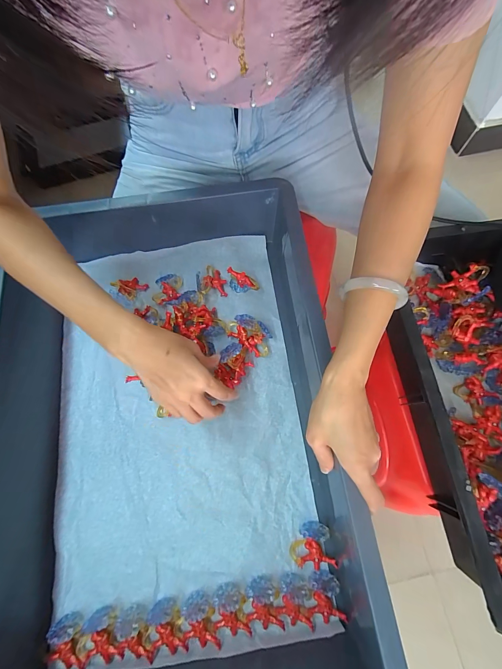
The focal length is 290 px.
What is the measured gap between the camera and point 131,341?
298 mm

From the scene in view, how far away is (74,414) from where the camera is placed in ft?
1.42

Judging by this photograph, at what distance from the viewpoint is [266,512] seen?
38.9cm

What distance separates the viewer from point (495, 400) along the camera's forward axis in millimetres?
395

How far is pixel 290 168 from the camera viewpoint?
0.45m

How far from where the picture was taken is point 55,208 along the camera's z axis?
38.4 cm

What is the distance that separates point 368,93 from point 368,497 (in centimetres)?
54.8

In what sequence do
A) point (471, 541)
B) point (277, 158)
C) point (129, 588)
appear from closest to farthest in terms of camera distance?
point (471, 541) → point (129, 588) → point (277, 158)

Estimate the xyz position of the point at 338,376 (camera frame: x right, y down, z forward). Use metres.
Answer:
(0.086, 0.041, 0.280)

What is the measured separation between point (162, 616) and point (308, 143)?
2.151ft

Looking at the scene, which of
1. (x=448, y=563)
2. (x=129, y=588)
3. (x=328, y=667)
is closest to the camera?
(x=328, y=667)

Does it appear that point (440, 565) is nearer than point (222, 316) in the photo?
No

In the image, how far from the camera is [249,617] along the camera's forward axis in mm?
352

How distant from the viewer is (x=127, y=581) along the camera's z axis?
36.9 centimetres

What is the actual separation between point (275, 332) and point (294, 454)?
0.18 metres

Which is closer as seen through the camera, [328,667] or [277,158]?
[328,667]

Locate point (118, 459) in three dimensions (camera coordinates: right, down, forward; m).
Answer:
(-0.189, 0.179, 0.410)

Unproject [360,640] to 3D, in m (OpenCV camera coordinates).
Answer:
(0.121, 0.338, 0.316)

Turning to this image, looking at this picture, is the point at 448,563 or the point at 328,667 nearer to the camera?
the point at 328,667

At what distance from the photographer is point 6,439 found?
0.35 metres

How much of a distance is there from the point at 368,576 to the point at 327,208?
0.48m

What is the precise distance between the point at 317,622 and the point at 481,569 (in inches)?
8.19

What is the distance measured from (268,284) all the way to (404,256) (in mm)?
246
